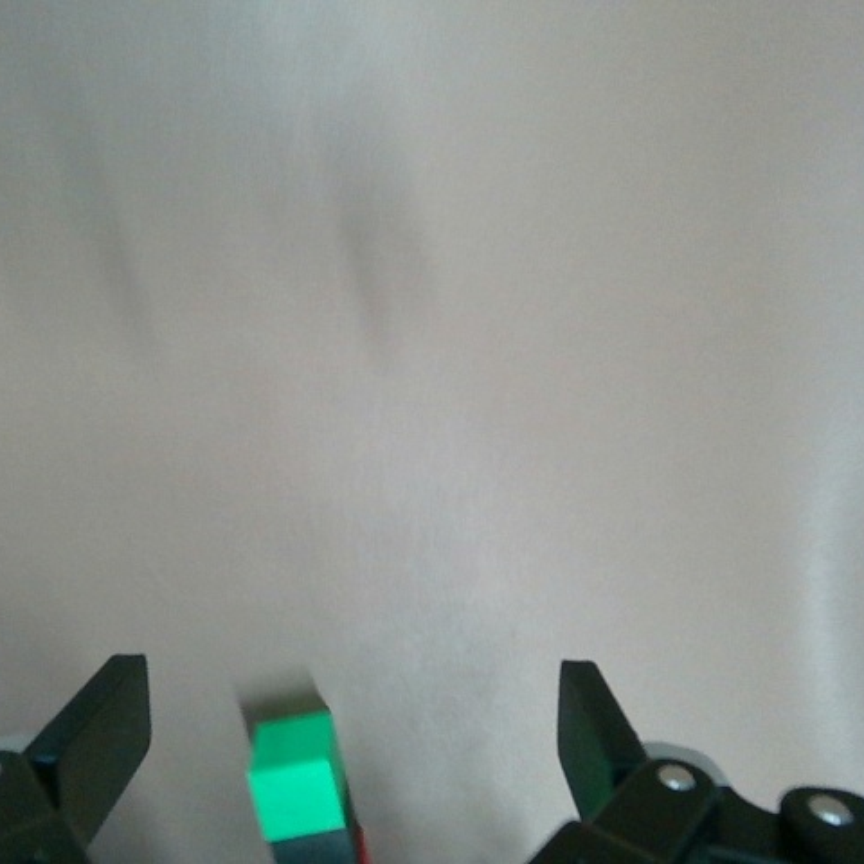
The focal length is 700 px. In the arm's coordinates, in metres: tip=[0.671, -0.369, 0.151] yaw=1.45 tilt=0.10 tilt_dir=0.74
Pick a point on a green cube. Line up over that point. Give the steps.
Green cube: at (296, 774)
Spot straight below the gripper: (352, 537)
Error right in the image ≈ -0.027 m
Error up in the image ≈ -0.093 m
Image right, in the arm's axes = (cos(yaw), sin(yaw)) = (cos(1.45), sin(1.45)) = (0.121, 0.993)
Image up, in the arm's axes = (-sin(yaw), cos(yaw)) = (-0.993, 0.121)
Move = error right * image right + error up * image up = -0.027 * (0.121, 0.993) + (-0.093) * (-0.993, 0.121) = (0.089, -0.038) m
Target = tip + move = (0.671, -0.369) + (0.089, -0.038) = (0.760, -0.407) m
Distance to move = sqrt(0.089^2 + (-0.038)^2) = 0.097 m
Lined up before moving (within 0.02 m)? 0.097 >= 0.02, so no
